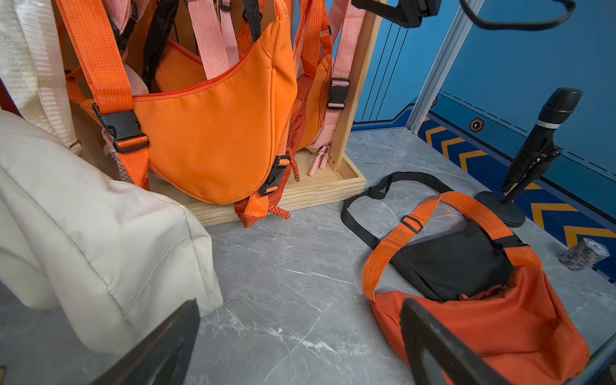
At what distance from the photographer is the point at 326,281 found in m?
0.383

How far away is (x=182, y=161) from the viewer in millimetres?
331

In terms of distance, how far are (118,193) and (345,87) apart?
17.11 inches

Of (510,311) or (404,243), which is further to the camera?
(404,243)

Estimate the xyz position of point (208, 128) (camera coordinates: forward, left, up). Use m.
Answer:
(0.310, 0.133, 0.081)

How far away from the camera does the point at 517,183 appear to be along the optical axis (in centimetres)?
54.4

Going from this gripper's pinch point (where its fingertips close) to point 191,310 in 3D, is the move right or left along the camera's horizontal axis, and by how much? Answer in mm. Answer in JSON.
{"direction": "left", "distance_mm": 46}

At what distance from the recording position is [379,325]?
326mm

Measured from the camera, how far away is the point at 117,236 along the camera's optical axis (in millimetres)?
183

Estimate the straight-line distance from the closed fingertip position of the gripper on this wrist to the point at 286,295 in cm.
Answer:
28.6

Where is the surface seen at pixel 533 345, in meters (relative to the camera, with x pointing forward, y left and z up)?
(0.304, -0.327, -0.207)

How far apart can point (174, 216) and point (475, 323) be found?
1.452 feet

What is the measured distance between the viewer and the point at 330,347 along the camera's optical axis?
0.313 metres

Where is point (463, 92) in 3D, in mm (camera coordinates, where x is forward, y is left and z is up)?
(762, -575, 319)

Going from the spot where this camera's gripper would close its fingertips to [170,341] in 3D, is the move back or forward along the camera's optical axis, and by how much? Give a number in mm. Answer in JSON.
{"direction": "back", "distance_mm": 21}

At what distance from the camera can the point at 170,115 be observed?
0.311 m

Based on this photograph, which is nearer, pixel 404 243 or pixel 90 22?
pixel 90 22

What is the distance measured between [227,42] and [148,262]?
0.287m

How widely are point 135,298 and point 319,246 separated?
298 millimetres

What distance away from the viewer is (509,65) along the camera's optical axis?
640 mm

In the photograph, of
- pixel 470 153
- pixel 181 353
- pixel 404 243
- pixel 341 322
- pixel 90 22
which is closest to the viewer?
pixel 181 353

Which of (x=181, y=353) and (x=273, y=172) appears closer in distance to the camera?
(x=181, y=353)

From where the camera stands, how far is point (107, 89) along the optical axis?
0.261 metres

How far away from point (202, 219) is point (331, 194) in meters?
0.278

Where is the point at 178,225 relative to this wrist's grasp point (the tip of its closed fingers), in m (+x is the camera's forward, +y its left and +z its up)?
(0.135, 0.132, 0.014)

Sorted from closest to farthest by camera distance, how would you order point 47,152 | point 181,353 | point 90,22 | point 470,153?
1. point 181,353
2. point 47,152
3. point 90,22
4. point 470,153

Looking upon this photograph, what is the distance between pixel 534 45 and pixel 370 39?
1.793 feet
